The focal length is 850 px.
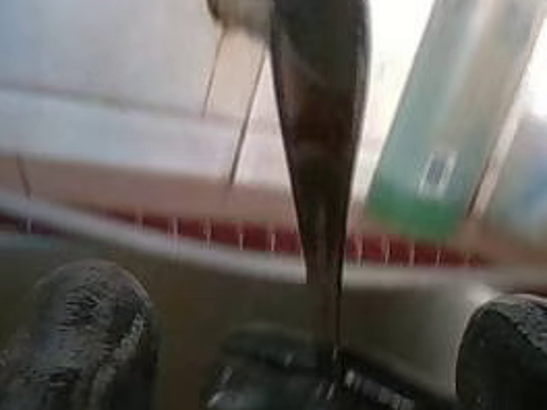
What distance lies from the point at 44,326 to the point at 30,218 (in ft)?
1.075

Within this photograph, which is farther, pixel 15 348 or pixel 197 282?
pixel 197 282

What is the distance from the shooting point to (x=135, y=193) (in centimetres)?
46.3

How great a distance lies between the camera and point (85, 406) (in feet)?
0.216

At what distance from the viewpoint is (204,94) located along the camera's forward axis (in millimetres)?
500

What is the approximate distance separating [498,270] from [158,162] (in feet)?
0.724

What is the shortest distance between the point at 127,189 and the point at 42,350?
15.59 inches

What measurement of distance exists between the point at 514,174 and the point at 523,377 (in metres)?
0.500

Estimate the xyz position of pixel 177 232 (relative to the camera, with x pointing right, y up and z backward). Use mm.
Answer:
(-51, -15, -435)

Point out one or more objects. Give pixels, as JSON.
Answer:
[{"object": "thin metal spoon", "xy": [315, 77]}]

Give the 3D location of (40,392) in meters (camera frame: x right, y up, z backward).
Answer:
(-0.020, -0.016, -0.068)

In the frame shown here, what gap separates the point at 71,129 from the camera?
1.555 ft

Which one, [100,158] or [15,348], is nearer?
[15,348]

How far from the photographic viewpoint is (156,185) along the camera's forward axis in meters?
0.486

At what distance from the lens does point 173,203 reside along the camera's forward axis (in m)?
0.467

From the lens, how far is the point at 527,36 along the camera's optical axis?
0.502 meters

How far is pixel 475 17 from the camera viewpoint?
48.7 cm
